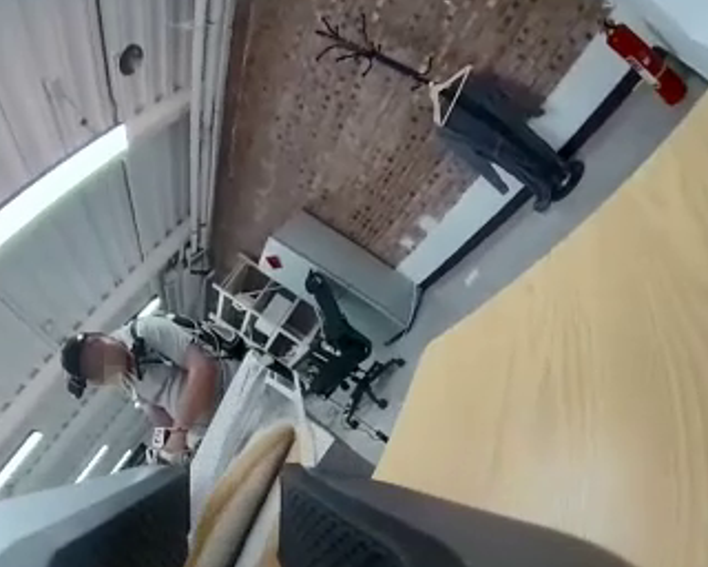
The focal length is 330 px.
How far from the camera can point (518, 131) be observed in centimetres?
194.4

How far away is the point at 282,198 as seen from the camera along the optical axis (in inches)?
127.69

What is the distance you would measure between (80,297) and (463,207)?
355.8cm

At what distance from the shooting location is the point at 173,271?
397.6 cm

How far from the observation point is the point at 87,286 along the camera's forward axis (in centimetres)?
258.0

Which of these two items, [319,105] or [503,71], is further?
[319,105]

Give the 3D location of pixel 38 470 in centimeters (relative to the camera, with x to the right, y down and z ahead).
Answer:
(-377.8, 243.5, 257.7)

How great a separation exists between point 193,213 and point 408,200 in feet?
7.39

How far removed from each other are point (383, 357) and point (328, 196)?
1532 mm

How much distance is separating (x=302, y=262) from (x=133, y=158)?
5.755ft

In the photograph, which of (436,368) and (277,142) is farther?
(277,142)

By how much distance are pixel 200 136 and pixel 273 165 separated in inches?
28.54

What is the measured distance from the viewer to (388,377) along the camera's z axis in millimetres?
2731

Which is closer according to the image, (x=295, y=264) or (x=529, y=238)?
(x=529, y=238)

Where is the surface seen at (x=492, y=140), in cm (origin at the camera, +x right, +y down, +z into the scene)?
(84.1, -82.2, 197.5)

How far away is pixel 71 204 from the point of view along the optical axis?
1.91 metres

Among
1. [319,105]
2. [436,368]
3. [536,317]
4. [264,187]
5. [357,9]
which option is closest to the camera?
[536,317]

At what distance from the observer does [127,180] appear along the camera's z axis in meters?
2.43

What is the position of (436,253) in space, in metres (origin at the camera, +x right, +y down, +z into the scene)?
(0.718, -0.256, 3.021)

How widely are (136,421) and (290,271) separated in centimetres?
295.6

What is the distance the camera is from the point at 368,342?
105.75 inches

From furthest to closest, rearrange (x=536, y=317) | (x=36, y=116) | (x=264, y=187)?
1. (x=264, y=187)
2. (x=36, y=116)
3. (x=536, y=317)

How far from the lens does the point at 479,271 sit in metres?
2.49
